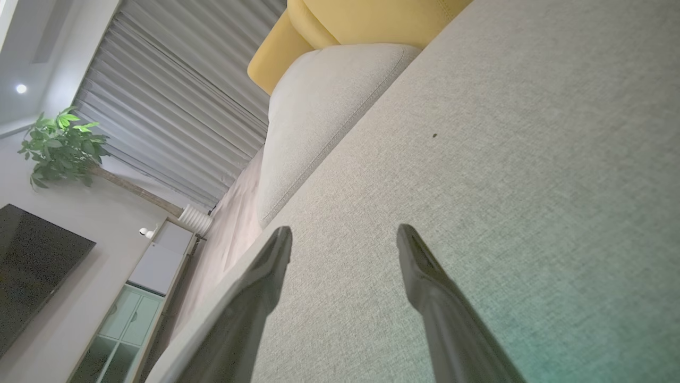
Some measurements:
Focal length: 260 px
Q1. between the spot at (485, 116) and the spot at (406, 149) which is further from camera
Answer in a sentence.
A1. Of the spot at (485, 116) and the spot at (406, 149), the more remote from the camera is the spot at (406, 149).

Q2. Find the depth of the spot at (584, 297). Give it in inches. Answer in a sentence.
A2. The distance between the lens and the spot at (584, 297) is 4.0 inches.

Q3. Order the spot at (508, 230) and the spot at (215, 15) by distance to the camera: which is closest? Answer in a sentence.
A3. Measured from the camera, the closer of the spot at (508, 230) and the spot at (215, 15) is the spot at (508, 230).

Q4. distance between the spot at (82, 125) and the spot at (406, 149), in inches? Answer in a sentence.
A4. Measured point to point, the spot at (82, 125) and the spot at (406, 149) are 151.0 inches apart.

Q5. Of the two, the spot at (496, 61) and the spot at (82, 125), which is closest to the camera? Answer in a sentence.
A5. Depth-wise, of the spot at (496, 61) and the spot at (82, 125), the nearer is the spot at (496, 61).

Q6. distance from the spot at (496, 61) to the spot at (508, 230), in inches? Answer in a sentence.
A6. The distance from the spot at (496, 61) to the spot at (508, 230) is 6.2 inches.

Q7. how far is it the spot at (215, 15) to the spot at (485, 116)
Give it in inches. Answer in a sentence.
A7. distance from the spot at (215, 15) to the spot at (485, 116) is roughly 147.9 inches

